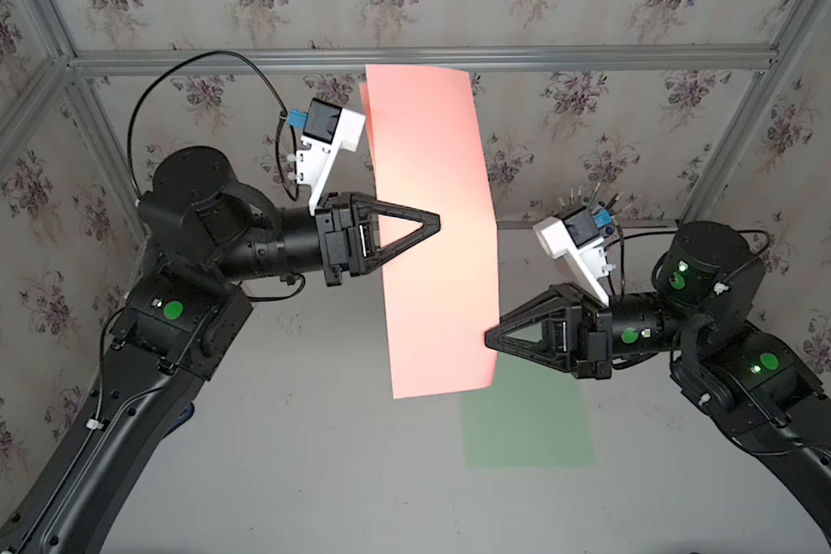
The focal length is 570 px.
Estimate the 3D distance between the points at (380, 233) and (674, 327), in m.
0.274
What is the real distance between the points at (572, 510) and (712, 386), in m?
0.476
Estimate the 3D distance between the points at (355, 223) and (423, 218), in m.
0.060
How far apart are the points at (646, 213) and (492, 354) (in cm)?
89.9
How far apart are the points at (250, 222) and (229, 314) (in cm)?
7.5
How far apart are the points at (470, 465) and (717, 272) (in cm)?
56.0
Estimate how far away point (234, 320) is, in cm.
45.8
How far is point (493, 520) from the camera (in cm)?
83.9
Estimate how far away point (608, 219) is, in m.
0.505
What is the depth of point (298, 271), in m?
0.485
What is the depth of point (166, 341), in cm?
42.9
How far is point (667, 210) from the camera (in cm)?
126.9
